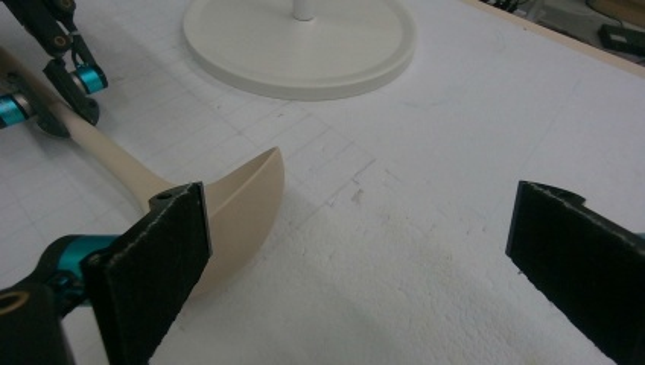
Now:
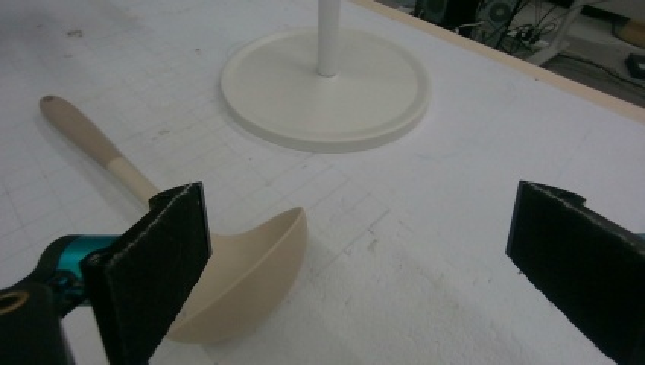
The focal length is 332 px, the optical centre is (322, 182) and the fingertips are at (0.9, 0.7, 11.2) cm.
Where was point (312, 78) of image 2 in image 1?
[287, 22]
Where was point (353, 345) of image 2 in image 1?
[339, 302]
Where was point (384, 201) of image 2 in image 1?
[368, 150]
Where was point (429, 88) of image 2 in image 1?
[415, 35]
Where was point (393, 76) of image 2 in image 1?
[376, 22]
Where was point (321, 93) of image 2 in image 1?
[298, 38]
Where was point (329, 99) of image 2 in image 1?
[306, 44]
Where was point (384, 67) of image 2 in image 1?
[365, 13]
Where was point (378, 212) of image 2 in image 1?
[362, 161]
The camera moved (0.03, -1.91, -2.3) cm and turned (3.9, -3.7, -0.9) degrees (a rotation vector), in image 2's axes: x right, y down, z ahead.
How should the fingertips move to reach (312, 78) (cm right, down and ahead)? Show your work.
In image 1: (287, 22)
Lens distortion: small
Without the rotation = (287, 22) rotated by (-3.9, 3.7, 0.9) degrees = (312, 49)
Shift in y = 49 - 78 = -29 px
Pixels from centre = 49 - 182 = -133 px
Depth = (focal length * move down - pixels from centre * move ahead) / shift = (332 * (-1.91) - (-133) * (-2.3)) / (-29) = (-634.12 - 305.9) / (-29) = -940.02 / (-29) = 32.4 cm
Right of the camera = (x - centre x) * depth / focal length = (312 - 322) * 32.4 / 332 = -1.0 cm
Down from the camera = (y - centre y) * depth / focal length = (78 - 182) * 32.4 / 332 = -10.1 cm
From the fingertips = (right, down, depth) - fingertips = (-1.0, -10.1, 32.4) - (0.9, 0.7, 11.2) = (-1.9, -10.8, 21.2) cm
Is that point where the fingertips would close? no
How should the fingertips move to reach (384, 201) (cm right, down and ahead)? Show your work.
In image 1: (368, 150)
Lens distortion: small
Without the rotation = (368, 150) rotated by (-3.9, 3.7, 0.9) degrees = (390, 173)
Shift in y = 173 - 201 = -28 px
Pixels from centre = 173 - 182 = -9 px
Depth = (focal length * move down - pixels from centre * move ahead) / shift = (332 * (-1.91) - (-9) * (-2.3)) / (-28) = (-634.12 - 20.7) / (-28) = -654.82 / (-28) = 23.4 cm
Right of the camera = (x - centre x) * depth / focal length = (384 - 322) * 23.4 / 332 = 4.4 cm
Down from the camera = (y - centre y) * depth / focal length = (201 - 182) * 23.4 / 332 = 1.3 cm
From the fingertips = (right, down, depth) - fingertips = (4.4, 1.3, 23.4) - (0.9, 0.7, 11.2) = (3.5, 0.6, 12.2) cm
Is that point where the fingertips would close? no
